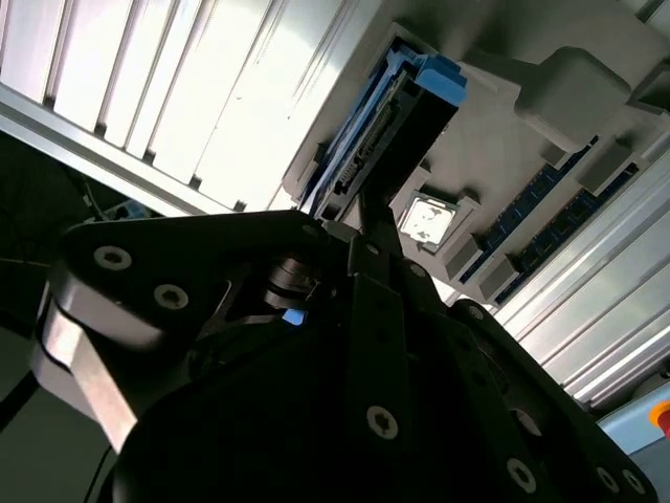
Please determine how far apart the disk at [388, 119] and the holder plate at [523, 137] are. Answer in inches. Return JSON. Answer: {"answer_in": 7.3}
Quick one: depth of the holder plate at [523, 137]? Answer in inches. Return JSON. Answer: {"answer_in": 11.4}
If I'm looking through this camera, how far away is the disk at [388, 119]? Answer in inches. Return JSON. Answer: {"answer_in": 5.8}
